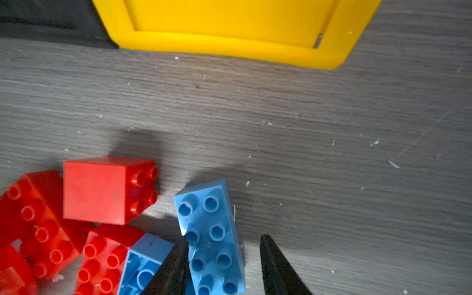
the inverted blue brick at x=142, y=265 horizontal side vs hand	Left.
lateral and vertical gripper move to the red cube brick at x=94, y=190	Left: 7.6cm; up: 2.7cm.
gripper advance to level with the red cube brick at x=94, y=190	1.0cm.
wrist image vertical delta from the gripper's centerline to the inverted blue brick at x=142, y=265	Down: 2.5cm.
